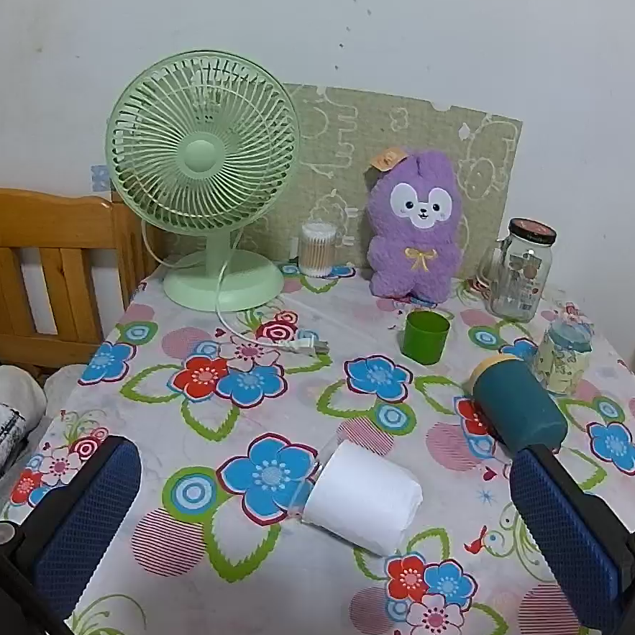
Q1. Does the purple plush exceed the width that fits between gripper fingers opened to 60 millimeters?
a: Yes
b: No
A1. a

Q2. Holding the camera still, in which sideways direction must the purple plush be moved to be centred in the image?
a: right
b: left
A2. b

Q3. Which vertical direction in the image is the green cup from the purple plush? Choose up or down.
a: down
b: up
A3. a

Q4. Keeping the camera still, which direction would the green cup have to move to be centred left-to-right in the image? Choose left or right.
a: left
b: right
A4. a

